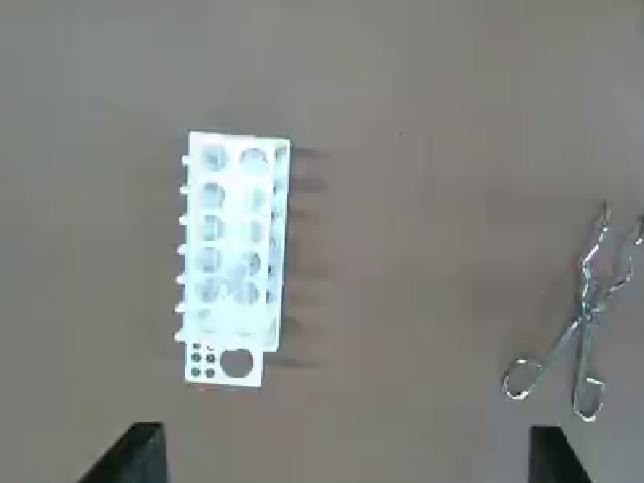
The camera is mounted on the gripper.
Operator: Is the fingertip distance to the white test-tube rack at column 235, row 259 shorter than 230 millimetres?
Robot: no
